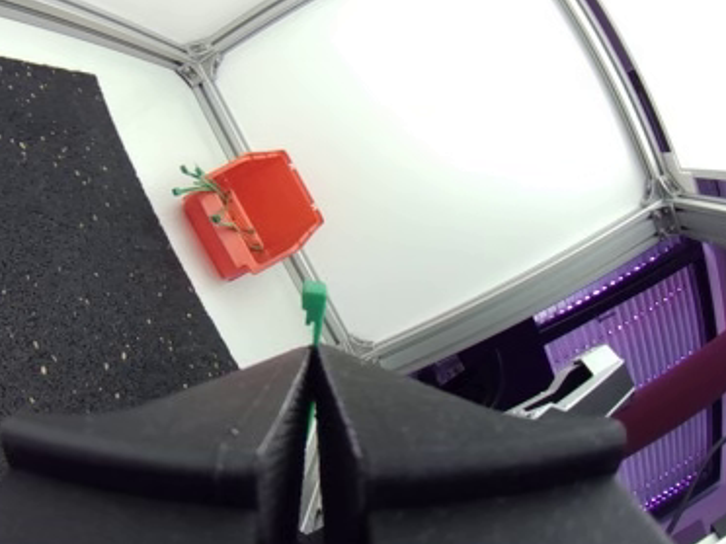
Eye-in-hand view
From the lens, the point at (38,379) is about 24.5 cm away.
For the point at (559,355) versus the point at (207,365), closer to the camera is the point at (207,365).
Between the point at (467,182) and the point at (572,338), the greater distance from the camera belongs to the point at (572,338).
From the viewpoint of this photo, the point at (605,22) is 67.4 cm away.
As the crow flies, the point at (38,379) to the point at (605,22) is 100.4 cm.
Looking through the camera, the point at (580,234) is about 82.7 cm away.
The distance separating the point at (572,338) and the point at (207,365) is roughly 264.4 cm.
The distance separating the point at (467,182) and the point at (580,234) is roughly 26.4 cm.
